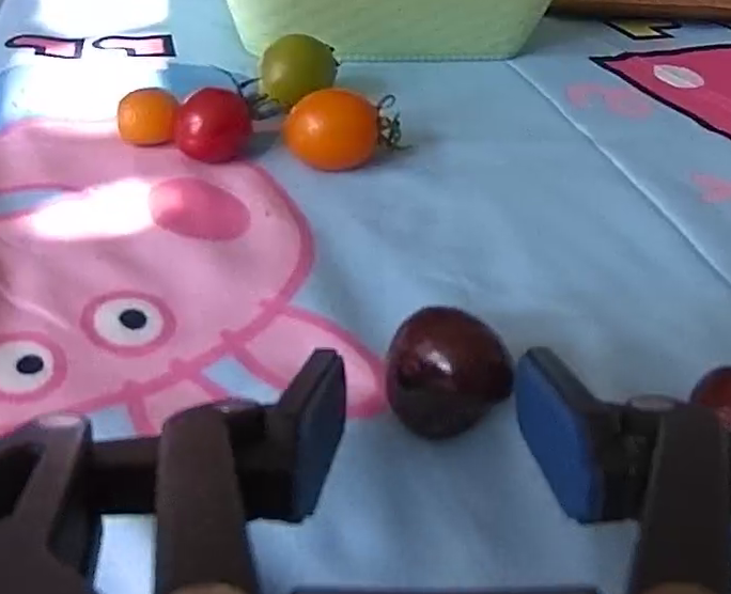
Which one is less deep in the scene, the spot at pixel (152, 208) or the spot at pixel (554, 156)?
That's the spot at pixel (152, 208).
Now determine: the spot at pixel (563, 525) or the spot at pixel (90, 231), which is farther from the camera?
It's the spot at pixel (90, 231).
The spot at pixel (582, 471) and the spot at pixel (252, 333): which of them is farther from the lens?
The spot at pixel (252, 333).
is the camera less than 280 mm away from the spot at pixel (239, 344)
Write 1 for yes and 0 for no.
1
